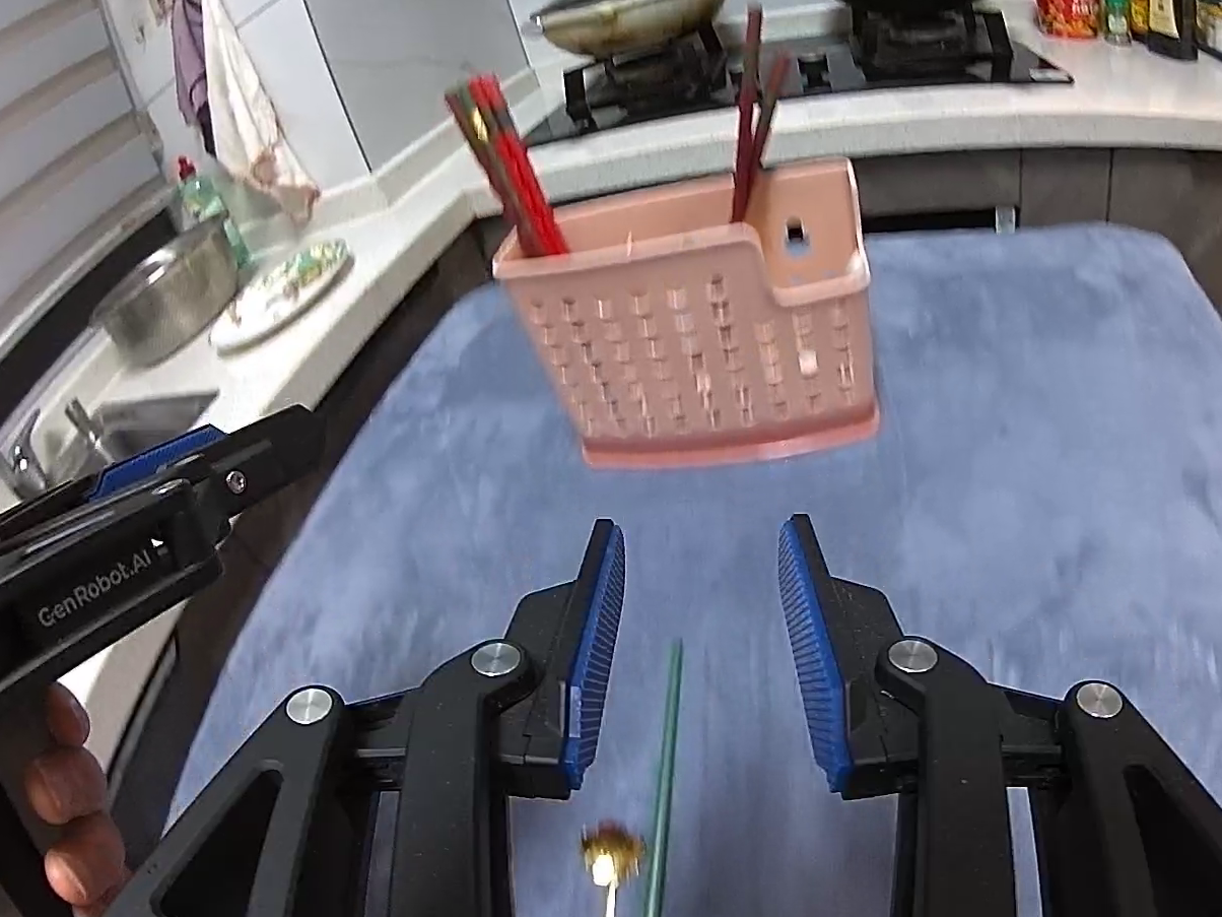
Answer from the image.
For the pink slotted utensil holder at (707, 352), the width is 18cm.
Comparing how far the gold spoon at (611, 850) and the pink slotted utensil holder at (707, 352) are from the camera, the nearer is the gold spoon.
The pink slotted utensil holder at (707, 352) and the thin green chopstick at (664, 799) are 22cm apart.
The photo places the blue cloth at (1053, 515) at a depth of 29cm.
